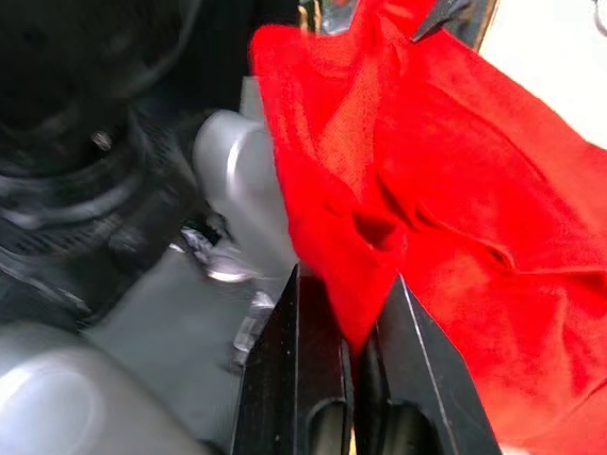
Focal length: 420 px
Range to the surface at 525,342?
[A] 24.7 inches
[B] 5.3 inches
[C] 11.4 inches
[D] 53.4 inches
[B] 5.3 inches
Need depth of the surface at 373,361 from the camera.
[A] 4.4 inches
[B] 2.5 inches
[B] 2.5 inches
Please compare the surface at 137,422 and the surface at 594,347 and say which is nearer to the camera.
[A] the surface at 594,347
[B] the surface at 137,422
[A] the surface at 594,347
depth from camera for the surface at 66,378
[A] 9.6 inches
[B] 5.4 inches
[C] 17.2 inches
[A] 9.6 inches
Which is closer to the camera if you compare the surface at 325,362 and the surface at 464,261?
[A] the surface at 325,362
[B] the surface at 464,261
[A] the surface at 325,362
